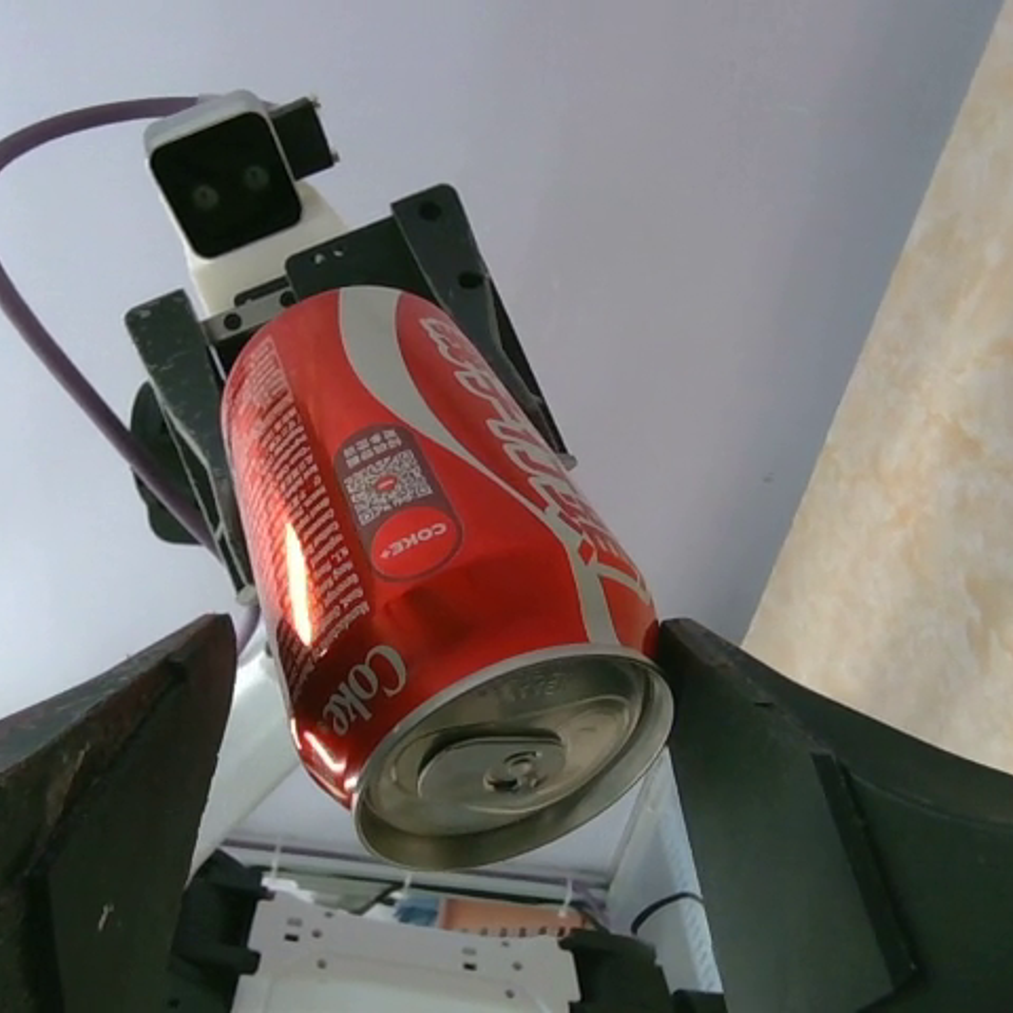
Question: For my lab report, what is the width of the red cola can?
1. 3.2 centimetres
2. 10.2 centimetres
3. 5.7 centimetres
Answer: 3.

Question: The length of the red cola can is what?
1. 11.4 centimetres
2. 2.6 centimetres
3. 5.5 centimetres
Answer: 1.

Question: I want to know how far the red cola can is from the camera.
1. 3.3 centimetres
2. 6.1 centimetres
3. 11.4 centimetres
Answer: 3.

